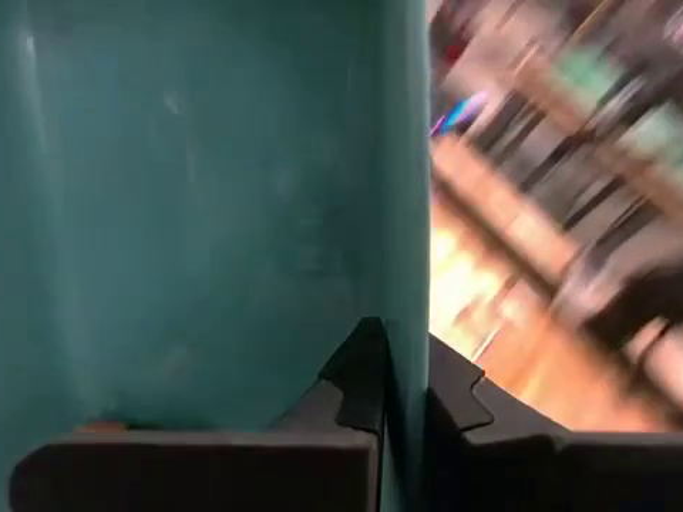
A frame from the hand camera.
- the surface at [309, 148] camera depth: 16.0cm
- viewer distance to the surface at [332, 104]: 15.4cm
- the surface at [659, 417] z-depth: 62.5cm
